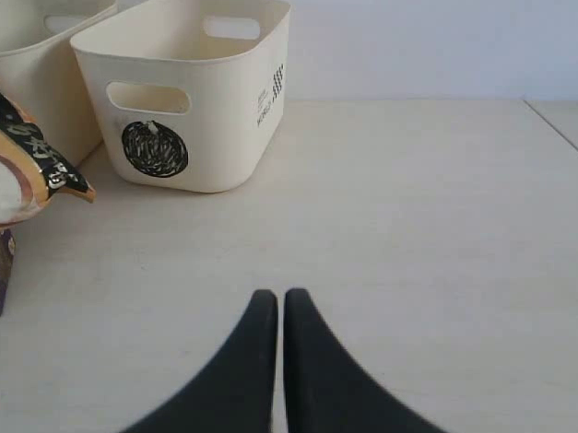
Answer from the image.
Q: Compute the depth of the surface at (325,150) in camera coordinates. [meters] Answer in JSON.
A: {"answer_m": 0.54}
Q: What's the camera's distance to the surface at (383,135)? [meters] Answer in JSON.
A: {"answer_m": 0.57}
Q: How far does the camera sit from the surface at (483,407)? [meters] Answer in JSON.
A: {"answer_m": 0.29}
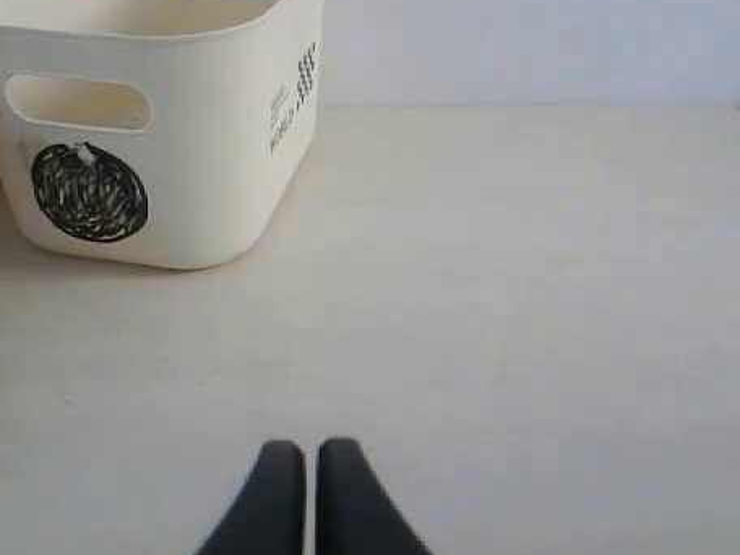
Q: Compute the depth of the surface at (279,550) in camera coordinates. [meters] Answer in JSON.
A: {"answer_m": 0.08}
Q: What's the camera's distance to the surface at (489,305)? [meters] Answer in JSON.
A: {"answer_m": 0.45}
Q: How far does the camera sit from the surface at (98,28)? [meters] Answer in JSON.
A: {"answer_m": 0.56}
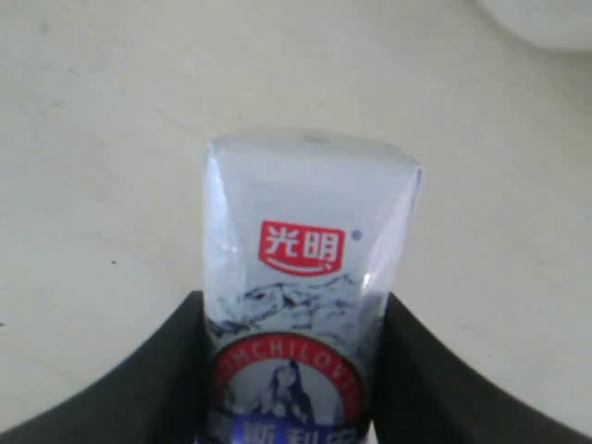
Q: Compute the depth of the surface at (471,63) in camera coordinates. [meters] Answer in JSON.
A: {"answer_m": 0.18}
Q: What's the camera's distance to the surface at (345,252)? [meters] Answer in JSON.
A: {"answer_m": 0.09}
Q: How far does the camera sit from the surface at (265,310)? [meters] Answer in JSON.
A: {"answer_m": 0.09}
